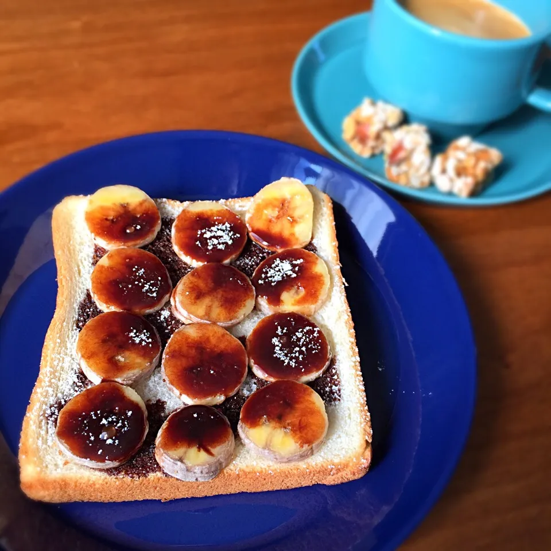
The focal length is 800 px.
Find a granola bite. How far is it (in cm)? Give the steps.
Pixel: (465, 167)
Endpoints: (433, 181), (499, 151)
Size in pixels = √((499 - 433)² + (181 - 151)²) = 72 px
Real size ≈ 3.3 cm
Depth = focal length · real size / size in pixels = 800 · 3.3 / 72 = 36.7 cm
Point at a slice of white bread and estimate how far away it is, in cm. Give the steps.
Pixel: (245, 465)
Endpoints: (36, 384), (363, 390)
Size in pixels = √((363 - 36)² + (390 - 384)²) = 327 px
Real size ≈ 12.2 cm
Depth = focal length · real size / size in pixels = 800 · 12.2 / 327 = 29.8 cm
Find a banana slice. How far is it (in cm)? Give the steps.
Pixel: (103, 426)
Endpoints: (61, 449), (144, 404)
Size in pixels = √((144 - 61)² + (449 - 404)²) = 94 px
Real size ≈ 3.3 cm
Depth = focal length · real size / size in pixels = 800 · 3.3 / 94 = 28.1 cm
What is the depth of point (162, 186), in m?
0.36
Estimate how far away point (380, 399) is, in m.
0.32
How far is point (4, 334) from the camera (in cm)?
31.5
